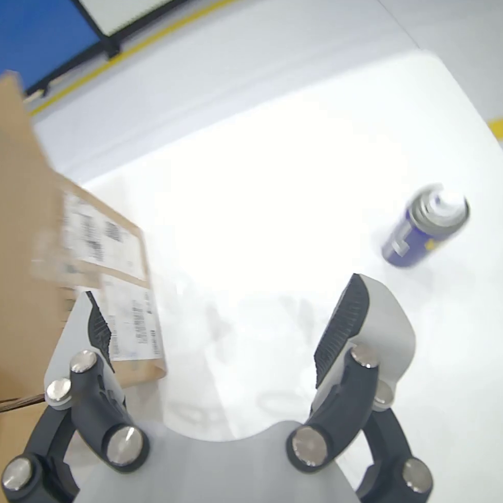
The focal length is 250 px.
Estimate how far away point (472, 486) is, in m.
0.206
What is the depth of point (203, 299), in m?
0.343
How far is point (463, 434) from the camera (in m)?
0.219
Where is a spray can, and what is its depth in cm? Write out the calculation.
Position in the image: (421, 231)
Endpoints: (404, 212), (442, 242)
Size in the image = sqrt((442 - 404)^2 + (242 - 212)^2) = 48 px
Actual size ≈ 3.7 cm
Depth = focal length * actual size / size in the image = 250 * 3.7 / 48 = 19.3 cm
